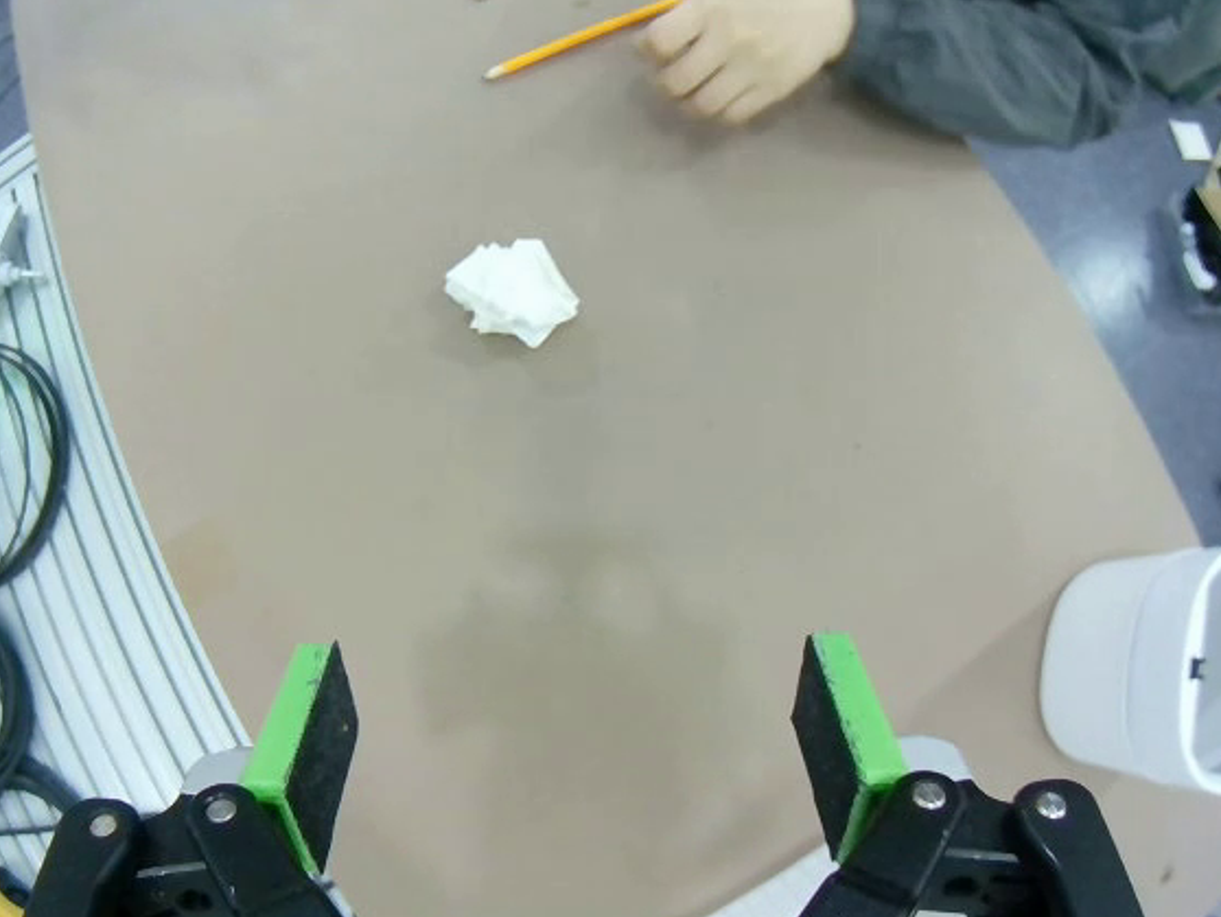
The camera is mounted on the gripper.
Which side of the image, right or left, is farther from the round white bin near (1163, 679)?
left

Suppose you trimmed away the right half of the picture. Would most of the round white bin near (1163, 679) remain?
no

